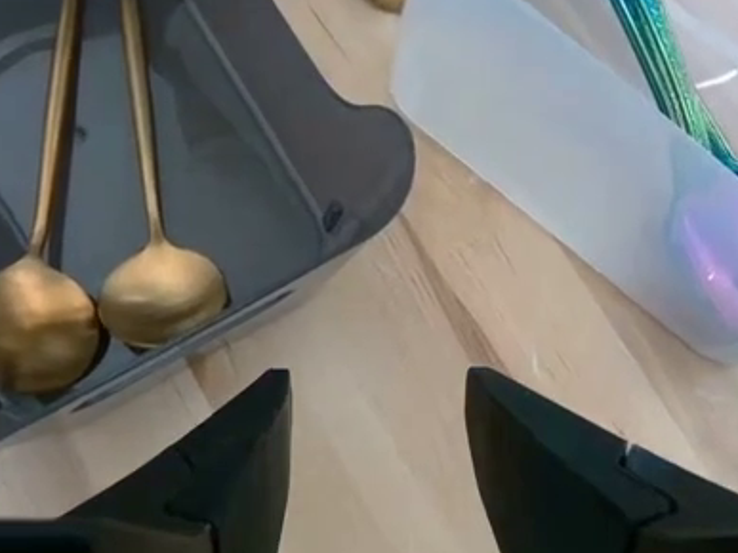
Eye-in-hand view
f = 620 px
lens-to-pixel <594, 334> distance - 0.227 m
camera range to pixel <334, 231> - 0.216 m
pixel <184, 187> or pixel <60, 433> farther away - pixel <184, 187>
estimated 3D distance, pixel <187, 20> to pixel <594, 334> - 0.191 m
depth at pixel <187, 20> - 0.234 m
pixel <159, 264> camera depth - 0.187 m
lens-to-pixel <12, 401> distance - 0.175 m
